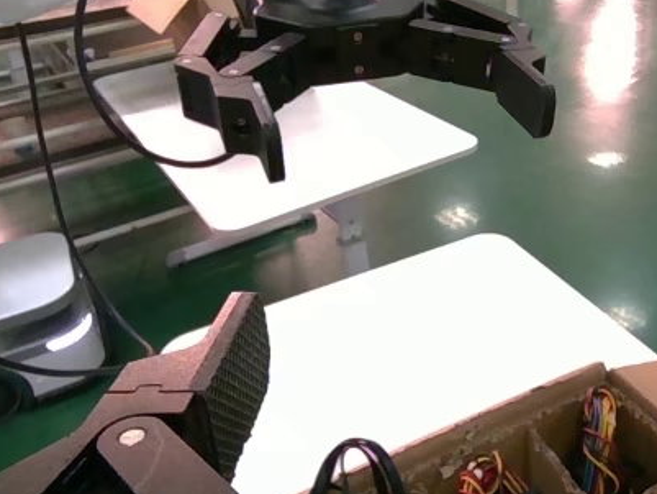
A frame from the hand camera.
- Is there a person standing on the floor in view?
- No, nobody is visible.
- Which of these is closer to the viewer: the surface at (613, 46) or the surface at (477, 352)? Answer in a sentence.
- The surface at (477, 352) sits closer.
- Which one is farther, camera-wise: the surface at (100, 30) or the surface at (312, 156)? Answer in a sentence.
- That would be the surface at (100, 30).
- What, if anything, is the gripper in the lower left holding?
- The visible part of the gripper doesn't appear to be holding anything.
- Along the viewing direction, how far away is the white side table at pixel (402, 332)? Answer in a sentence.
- It's about 0.95 meters away.
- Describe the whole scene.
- Two white tabletops with rounded corners stand over a shiny green floor, with a black robotic gripper hanging above the farther one. Another gripper finger with a textured pad reaches in at the lower left, and a divided cardboard box holding bundles of colorful wires sits at the lower right. A white and grey machine with a glowing light is on the left, near some dark cables.
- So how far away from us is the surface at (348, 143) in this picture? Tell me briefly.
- Maybe 1.54 meters.
